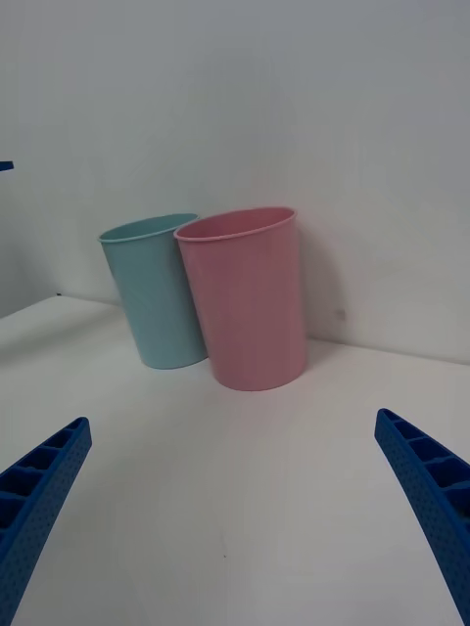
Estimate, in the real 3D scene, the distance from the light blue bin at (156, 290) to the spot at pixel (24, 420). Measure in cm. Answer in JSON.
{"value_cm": 27.2}
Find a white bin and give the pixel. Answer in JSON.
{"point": null}
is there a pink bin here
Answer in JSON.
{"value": true}
